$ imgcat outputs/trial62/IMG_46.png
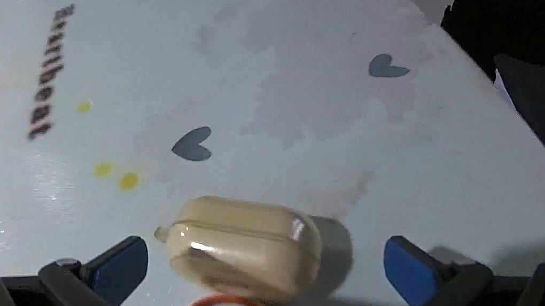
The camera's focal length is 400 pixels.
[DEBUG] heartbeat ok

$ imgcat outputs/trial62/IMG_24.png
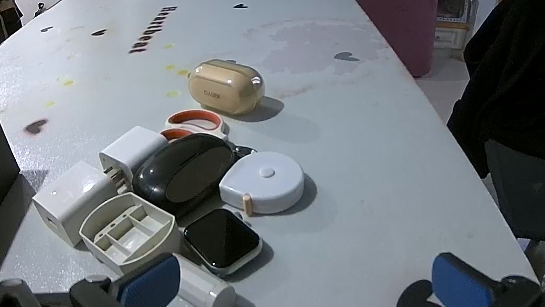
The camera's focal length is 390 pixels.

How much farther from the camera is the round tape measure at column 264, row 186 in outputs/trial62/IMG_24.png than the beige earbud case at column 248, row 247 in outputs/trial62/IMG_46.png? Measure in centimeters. 8.9 cm
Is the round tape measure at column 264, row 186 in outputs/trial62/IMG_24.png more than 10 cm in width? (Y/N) N
